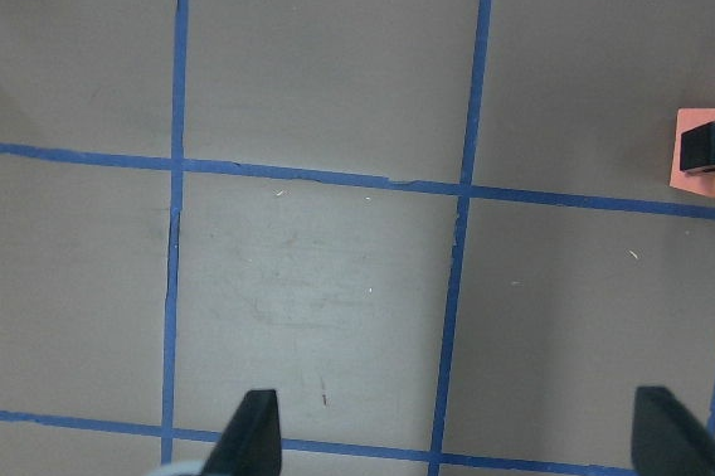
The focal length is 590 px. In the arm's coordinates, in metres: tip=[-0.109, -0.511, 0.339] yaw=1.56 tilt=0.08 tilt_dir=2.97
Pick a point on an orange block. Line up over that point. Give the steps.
Orange block: at (711, 183)
Where the gripper would land: (431, 250)
Error right in the image ≈ 0.200 m
Error up in the image ≈ 0.053 m
Image right, in the arm's axes = (cos(yaw), sin(yaw)) = (cos(1.56), sin(1.56)) = (0.011, 1.000)
Image up, in the arm's axes = (-sin(yaw), cos(yaw)) = (-1.000, 0.011)
Move = error right × image right + error up × image up = 0.200 × (0.011, 1.000) + 0.053 × (-1.000, 0.011) = (-0.051, 0.201) m
New position = tip + move = (-0.109, -0.511) + (-0.051, 0.201) = (-0.160, -0.310) m
Length of the move = √((-0.051)² + 0.201²) = 0.207 m
Already lined up (within 0.02 m)? 0.207 ≥ 0.02, so no
